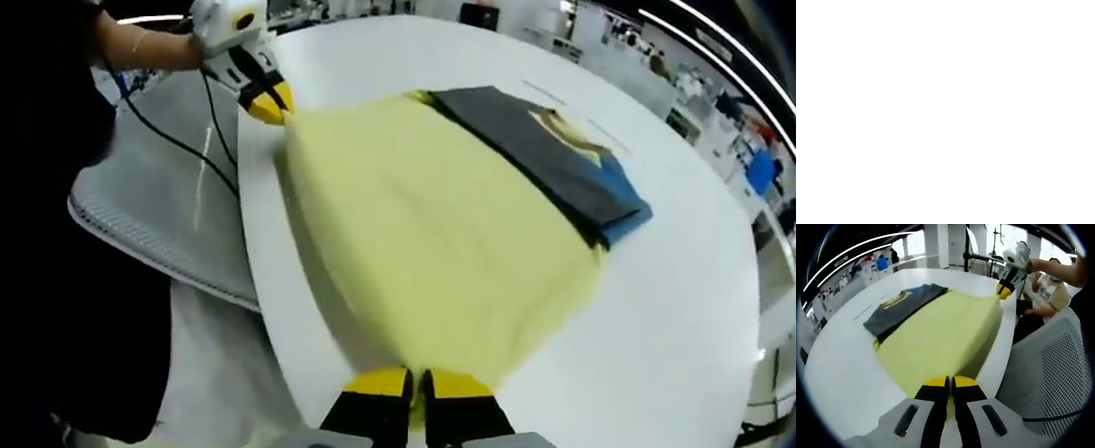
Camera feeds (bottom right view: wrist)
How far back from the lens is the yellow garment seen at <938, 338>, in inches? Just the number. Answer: 8.4
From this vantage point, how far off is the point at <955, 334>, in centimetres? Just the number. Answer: 21.6
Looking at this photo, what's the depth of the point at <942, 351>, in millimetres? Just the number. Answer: 190
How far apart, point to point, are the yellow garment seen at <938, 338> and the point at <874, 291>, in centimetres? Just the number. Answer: 65.8
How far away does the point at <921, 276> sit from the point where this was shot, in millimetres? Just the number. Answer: 556
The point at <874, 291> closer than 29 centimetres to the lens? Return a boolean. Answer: false
